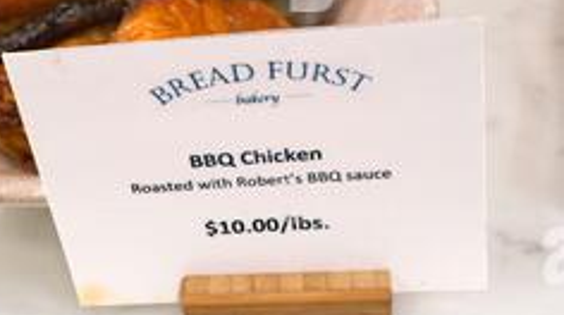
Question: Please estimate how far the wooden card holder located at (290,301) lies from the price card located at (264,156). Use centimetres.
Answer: roughly 5.2 centimetres

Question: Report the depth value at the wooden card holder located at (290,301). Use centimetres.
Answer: roughly 54.5 centimetres

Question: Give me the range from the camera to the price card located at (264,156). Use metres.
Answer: roughly 0.523 metres

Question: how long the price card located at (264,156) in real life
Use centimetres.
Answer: roughly 12.7 centimetres

